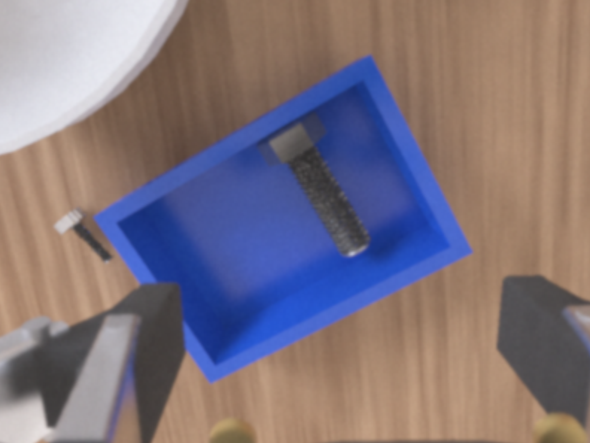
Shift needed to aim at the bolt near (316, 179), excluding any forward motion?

left: 0.0 cm, up: 1.3 cm

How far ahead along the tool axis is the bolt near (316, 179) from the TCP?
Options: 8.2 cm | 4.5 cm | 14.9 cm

8.2 cm

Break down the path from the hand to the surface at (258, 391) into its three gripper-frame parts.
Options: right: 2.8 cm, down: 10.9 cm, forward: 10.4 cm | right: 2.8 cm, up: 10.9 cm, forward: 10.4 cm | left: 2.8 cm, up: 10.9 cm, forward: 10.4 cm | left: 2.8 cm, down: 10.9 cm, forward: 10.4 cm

left: 2.8 cm, down: 10.9 cm, forward: 10.4 cm

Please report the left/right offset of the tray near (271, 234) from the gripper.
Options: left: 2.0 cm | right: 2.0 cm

left: 2.0 cm

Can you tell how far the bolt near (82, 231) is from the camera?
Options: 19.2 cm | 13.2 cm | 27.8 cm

19.2 cm

